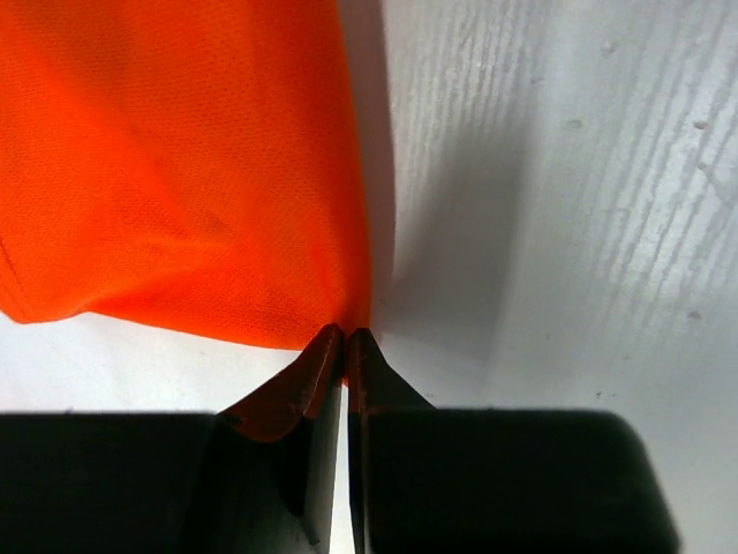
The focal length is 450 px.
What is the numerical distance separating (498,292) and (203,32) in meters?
0.114

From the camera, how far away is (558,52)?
0.104 metres

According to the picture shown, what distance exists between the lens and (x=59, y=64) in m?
0.148

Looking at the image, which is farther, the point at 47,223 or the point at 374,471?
the point at 47,223

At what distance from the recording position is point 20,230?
186 mm

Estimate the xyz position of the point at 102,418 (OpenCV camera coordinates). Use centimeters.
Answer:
(-2.0, 1.0, 3.4)

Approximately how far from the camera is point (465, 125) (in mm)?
118

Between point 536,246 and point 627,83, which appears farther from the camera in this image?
point 536,246

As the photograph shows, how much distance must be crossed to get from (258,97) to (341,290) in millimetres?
64

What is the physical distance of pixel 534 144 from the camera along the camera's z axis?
0.114 meters

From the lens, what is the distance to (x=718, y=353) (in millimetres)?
119

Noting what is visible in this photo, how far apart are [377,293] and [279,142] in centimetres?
5.7

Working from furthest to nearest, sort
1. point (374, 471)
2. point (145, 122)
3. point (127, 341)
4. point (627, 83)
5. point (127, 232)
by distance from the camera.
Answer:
point (127, 341)
point (127, 232)
point (145, 122)
point (627, 83)
point (374, 471)

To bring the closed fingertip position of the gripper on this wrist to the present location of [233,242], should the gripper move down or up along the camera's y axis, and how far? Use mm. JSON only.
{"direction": "up", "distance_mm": 31}

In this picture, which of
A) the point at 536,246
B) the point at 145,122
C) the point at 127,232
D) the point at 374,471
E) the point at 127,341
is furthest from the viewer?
the point at 127,341

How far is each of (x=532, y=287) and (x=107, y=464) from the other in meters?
0.119

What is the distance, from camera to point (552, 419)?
0.034 metres

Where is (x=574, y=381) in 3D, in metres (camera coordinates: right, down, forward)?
(0.064, 0.030, 0.137)

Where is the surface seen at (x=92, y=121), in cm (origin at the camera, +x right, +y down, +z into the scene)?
(-9.5, -5.7, 15.6)

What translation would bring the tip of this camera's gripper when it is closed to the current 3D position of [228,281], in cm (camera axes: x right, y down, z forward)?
(-4.5, -1.8, 1.9)

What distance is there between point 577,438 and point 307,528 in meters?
0.053

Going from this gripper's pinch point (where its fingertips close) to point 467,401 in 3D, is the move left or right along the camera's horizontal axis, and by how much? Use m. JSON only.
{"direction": "right", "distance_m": 0.041}

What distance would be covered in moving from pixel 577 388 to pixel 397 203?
79mm

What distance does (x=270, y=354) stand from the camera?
18.0 centimetres

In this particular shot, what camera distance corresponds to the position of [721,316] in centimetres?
11.4

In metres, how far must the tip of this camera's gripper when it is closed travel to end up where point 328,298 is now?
0.015
